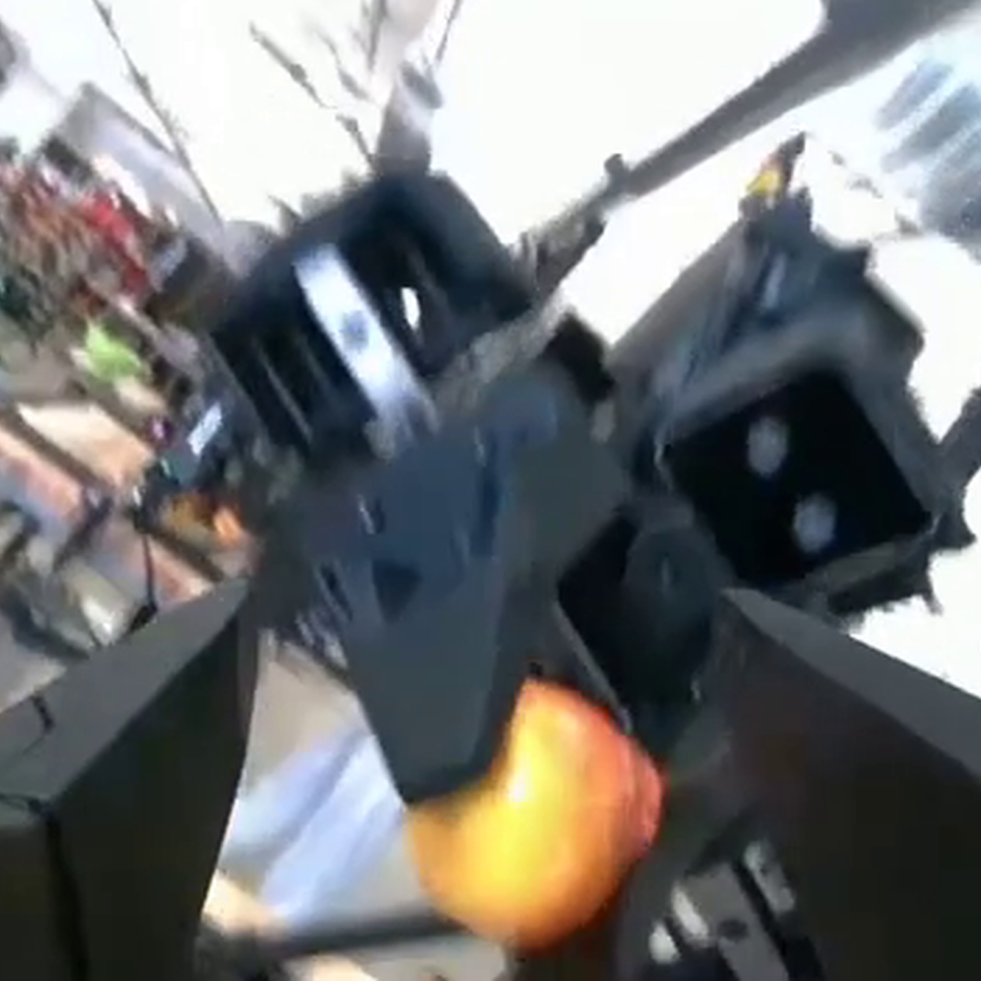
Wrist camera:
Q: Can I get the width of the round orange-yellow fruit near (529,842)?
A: roughly 3.3 centimetres
